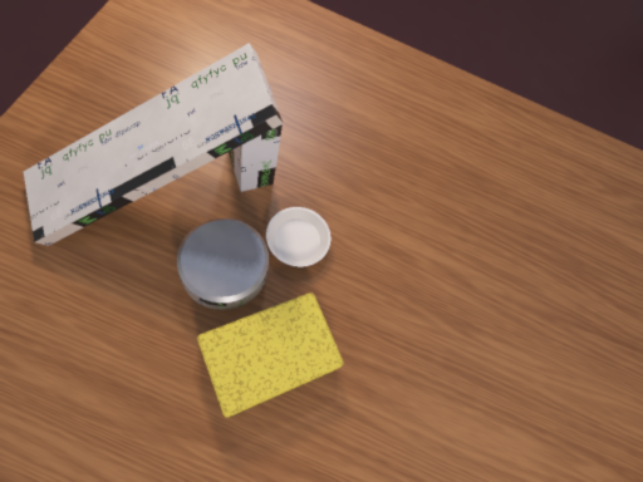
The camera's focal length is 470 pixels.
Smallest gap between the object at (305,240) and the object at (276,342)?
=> 0.032 m.
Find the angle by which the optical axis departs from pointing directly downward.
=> 25 degrees.
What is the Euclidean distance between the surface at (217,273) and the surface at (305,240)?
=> 0.105 m.
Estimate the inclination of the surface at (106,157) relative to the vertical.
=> 61 degrees.
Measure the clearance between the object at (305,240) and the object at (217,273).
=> 0.006 m.
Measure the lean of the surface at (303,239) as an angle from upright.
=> 90 degrees.
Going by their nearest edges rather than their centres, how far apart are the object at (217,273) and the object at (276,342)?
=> 0.017 m.
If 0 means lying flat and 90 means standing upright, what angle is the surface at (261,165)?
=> 90 degrees.
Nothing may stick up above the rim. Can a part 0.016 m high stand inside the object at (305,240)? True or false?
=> False.
